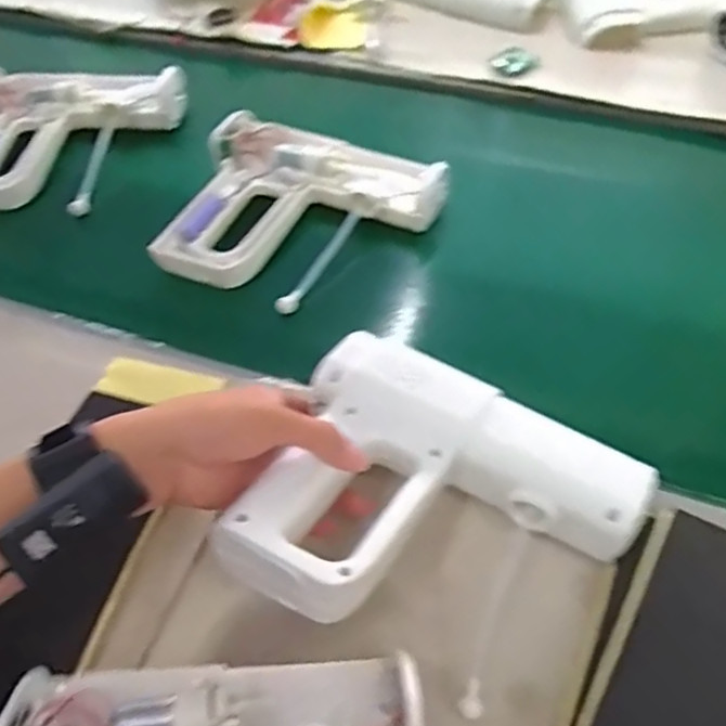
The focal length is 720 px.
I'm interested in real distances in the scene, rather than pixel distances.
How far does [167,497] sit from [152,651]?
0.360ft

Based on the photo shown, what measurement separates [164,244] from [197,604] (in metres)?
0.312

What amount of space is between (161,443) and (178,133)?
49.4cm

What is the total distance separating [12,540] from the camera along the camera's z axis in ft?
1.074

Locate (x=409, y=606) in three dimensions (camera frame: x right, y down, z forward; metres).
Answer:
(0.028, 0.150, 0.441)

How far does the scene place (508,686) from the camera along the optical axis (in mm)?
407

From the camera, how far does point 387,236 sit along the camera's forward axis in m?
0.653

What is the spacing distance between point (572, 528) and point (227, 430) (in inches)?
8.34

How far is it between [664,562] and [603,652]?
0.074 m

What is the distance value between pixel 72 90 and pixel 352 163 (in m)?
0.328

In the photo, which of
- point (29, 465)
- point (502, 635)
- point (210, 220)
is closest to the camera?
point (29, 465)

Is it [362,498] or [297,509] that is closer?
[297,509]

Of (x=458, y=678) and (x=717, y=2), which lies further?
(x=717, y=2)

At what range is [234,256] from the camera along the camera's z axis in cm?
61.0

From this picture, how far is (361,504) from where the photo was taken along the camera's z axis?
454 millimetres

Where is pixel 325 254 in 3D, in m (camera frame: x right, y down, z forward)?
(-0.032, -0.093, 0.622)

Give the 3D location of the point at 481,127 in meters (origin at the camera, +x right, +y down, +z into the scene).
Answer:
(0.120, -0.238, 0.743)

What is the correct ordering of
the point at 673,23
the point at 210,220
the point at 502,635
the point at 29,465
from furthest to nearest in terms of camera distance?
the point at 673,23 > the point at 210,220 > the point at 502,635 > the point at 29,465

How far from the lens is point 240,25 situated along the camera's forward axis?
860 mm

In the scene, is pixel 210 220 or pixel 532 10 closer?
pixel 210 220

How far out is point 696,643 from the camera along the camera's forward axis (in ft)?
1.330

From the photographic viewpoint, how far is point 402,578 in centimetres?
45.2

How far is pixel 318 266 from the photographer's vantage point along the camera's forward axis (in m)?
0.618
